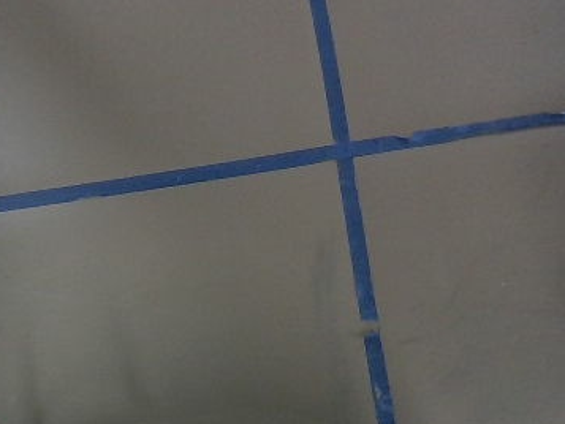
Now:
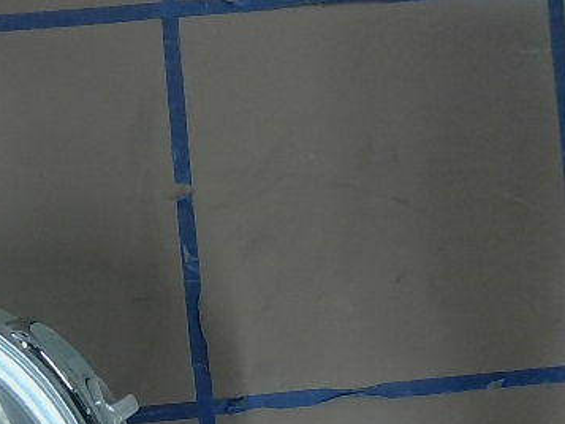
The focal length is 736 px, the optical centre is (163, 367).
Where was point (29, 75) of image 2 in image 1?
[207, 225]
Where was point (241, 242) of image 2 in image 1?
[435, 378]
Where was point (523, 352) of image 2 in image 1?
out of view
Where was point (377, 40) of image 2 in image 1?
[562, 163]
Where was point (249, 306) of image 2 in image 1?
out of view
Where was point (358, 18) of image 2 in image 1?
[539, 143]
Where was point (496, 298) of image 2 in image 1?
out of view
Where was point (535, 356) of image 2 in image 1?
out of view
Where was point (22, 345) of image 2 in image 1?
out of view
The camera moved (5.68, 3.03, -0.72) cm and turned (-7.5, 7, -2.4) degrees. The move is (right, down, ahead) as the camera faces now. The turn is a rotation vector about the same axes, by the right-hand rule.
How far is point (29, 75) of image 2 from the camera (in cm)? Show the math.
Match in image 1: (207, 225)
Lens distortion: small
With the camera's turn undone = (207, 225) rotated by (7.5, -7, 2.4) degrees = (125, 122)
Shift in x = 125 - 29 = 96 px
Pixels from centre = 125 - 163 = -38 px
Depth = (focal length · move right - pixels from centre · move ahead) / shift = (736 · 5.68 - (-38) · (-0.72)) / 96 = (4180.48 - 27.36) / 96 = 4153.12 / 96 = 43.3 cm
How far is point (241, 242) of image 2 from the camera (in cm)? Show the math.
Match in image 1: (435, 378)
Lens distortion: small
With the camera's turn undone = (435, 378) rotated by (7.5, -7, 2.4) degrees = (339, 292)
Shift in x = 339 - 241 = 98 px
Pixels from centre = 339 - 163 = 176 px
Depth = (focal length · move right - pixels from centre · move ahead) / shift = (736 · 5.68 - 176 · (-0.72)) / 98 = (4180.48 - (-126.72)) / 98 = 4307.2 / 98 = 44.0 cm
